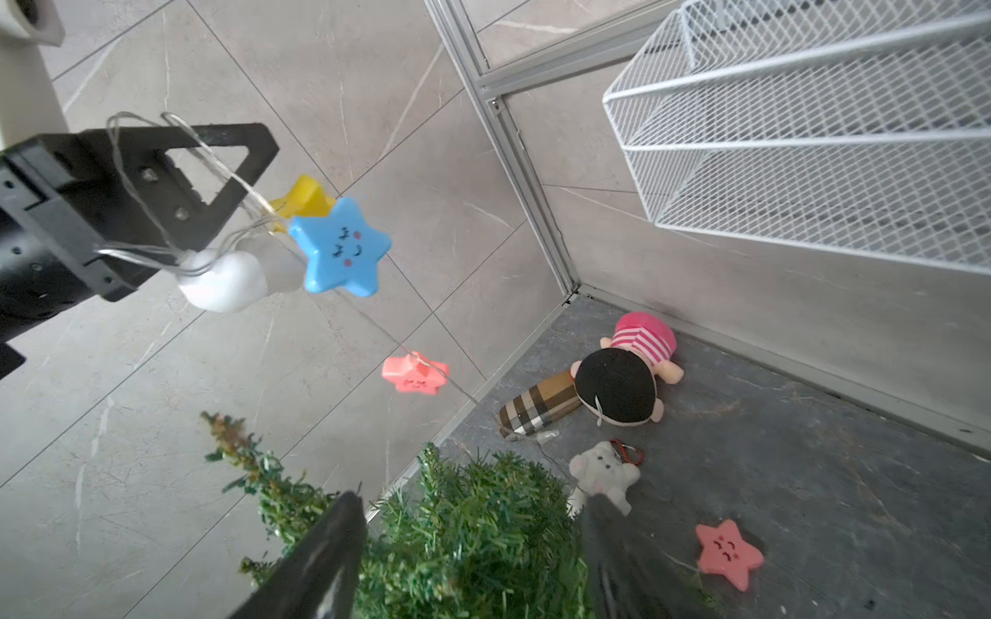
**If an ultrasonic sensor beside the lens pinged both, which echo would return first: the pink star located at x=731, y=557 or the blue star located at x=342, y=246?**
The blue star

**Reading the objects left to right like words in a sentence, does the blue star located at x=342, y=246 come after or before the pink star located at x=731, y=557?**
Before

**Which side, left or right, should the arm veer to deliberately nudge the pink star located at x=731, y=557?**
Right

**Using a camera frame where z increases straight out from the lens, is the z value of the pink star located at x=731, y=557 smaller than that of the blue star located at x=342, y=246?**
No

